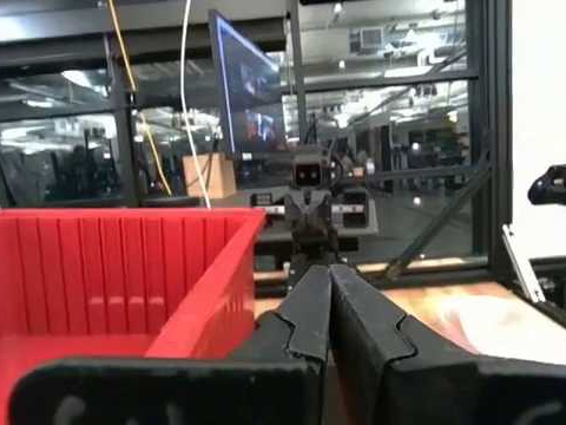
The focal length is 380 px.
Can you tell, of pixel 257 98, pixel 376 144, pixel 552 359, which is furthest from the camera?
pixel 376 144

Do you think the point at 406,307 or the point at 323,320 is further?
the point at 406,307

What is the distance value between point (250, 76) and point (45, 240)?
80.1 centimetres

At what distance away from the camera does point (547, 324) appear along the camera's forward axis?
56.2cm

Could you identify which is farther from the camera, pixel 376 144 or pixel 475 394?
pixel 376 144

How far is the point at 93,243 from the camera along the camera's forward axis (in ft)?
1.97

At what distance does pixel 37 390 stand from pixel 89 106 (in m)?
3.39

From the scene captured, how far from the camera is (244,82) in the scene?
1137mm

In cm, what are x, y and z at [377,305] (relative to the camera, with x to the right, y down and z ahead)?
(1.9, 1.9, 7.6)

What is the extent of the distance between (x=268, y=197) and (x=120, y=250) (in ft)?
0.81

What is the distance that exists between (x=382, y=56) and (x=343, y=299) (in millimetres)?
3248

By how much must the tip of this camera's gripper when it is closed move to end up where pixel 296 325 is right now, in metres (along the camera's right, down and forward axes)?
(-0.011, 0.000, -0.041)

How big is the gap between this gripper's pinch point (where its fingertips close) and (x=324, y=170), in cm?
51.7

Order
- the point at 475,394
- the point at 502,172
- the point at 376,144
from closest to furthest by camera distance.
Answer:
the point at 475,394 → the point at 502,172 → the point at 376,144

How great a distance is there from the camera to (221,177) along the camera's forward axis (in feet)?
4.68

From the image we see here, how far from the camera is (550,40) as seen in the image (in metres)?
0.77

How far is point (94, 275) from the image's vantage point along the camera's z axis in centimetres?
60.7

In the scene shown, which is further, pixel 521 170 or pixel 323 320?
pixel 521 170

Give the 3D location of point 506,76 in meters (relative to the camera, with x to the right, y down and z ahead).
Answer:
(0.421, -0.257, 0.704)

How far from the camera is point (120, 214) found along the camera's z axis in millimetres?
597

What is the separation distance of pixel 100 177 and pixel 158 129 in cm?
115.4

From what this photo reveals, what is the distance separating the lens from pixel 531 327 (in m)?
0.56

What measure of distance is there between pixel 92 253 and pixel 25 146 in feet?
11.46

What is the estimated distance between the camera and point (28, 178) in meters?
3.44

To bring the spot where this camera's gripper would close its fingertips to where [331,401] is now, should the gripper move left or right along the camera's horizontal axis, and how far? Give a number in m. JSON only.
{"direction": "right", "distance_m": 0.040}

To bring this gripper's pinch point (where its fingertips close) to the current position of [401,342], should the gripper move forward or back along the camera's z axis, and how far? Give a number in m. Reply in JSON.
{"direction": "back", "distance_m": 0.048}

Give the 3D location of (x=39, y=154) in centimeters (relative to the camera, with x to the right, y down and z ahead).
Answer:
(-215.0, -51.5, 340.9)
